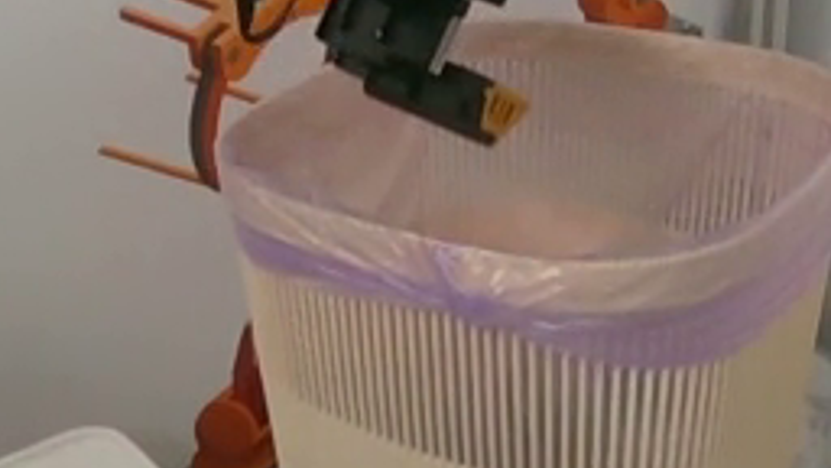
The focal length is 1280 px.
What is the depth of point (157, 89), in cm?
76.4
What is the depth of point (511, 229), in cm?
70.2
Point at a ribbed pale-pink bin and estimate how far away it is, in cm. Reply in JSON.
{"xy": [533, 342], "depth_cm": 45.1}
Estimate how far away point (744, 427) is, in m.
0.503
